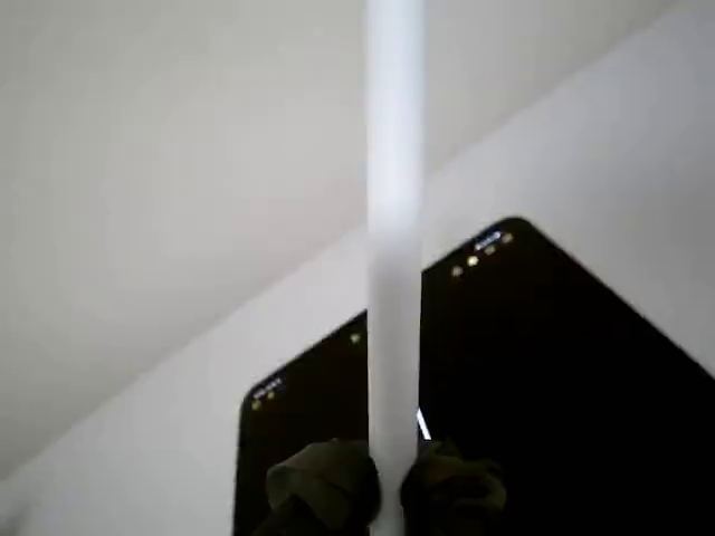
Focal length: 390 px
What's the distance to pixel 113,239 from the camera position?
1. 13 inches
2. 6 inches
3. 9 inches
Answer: 1
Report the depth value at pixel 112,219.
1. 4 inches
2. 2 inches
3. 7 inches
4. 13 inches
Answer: 4
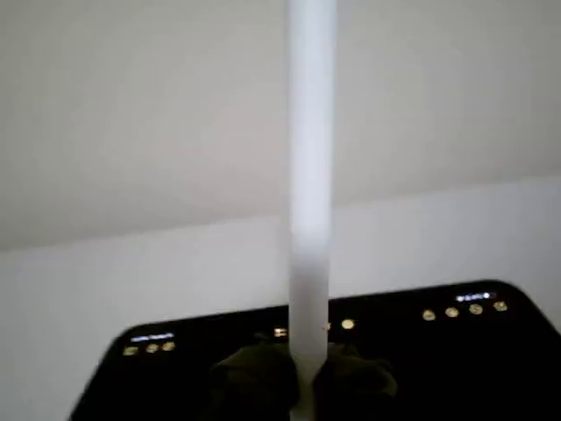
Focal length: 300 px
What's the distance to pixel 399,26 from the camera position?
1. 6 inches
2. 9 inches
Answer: 2
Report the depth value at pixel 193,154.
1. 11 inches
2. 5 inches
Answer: 1
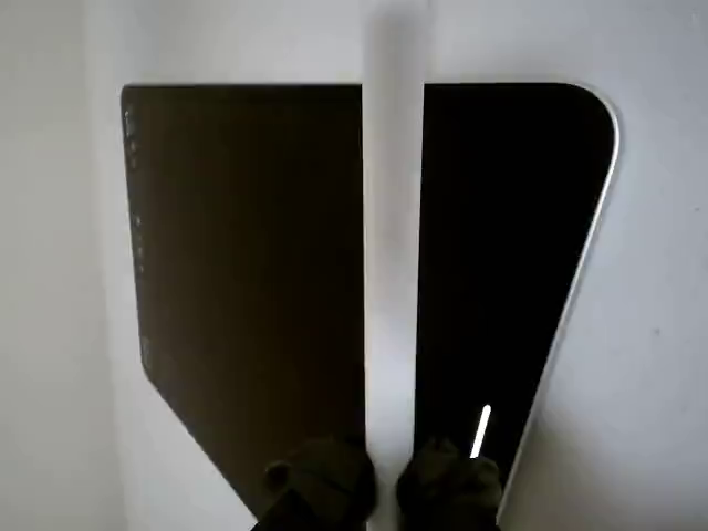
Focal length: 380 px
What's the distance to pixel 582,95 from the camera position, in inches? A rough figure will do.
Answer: 3 inches
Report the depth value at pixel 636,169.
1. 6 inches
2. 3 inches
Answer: 2
